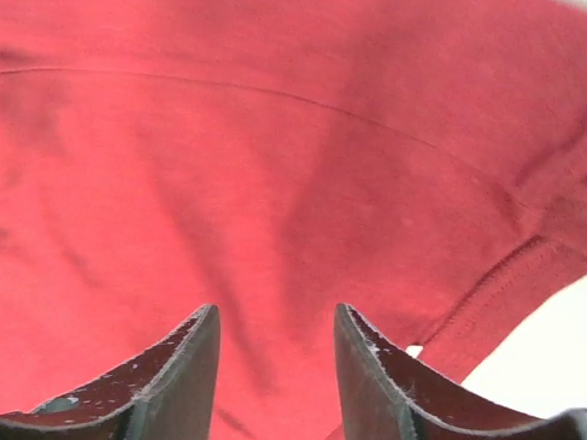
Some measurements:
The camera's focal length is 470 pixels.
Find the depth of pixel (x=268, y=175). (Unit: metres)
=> 0.196 m.
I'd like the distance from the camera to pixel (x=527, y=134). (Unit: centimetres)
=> 18.0 cm.
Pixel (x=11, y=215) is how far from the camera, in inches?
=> 8.5 in.
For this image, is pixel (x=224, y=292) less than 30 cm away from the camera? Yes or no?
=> Yes.
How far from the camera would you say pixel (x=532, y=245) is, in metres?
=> 0.189 m.
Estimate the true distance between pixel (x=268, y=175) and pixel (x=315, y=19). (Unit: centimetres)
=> 6.1 cm.
